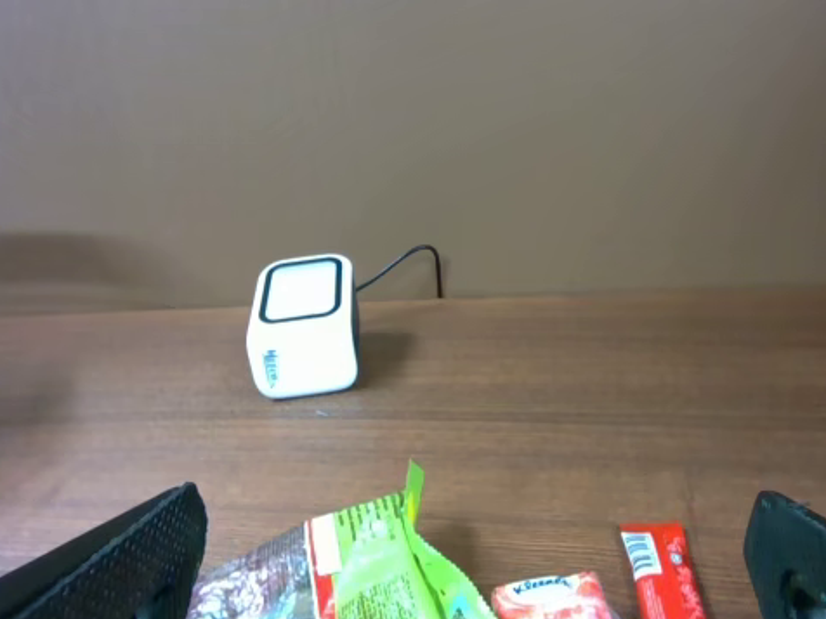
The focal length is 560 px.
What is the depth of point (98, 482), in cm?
40.9
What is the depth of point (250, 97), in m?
0.58
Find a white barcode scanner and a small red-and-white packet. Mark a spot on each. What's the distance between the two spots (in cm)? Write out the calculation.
White barcode scanner: pixel (301, 337), depth ≈ 47.0 cm
Small red-and-white packet: pixel (656, 545), depth ≈ 30.3 cm
Difference in the image plane ≈ 26.5 cm
Depth difference = 47.0 - 30.3 = 16.7 cm
Straight-line distance = √(difference in the image plane² + depth difference²) = √(26.5² + 16.7²) = 31.3 cm
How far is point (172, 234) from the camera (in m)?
0.67
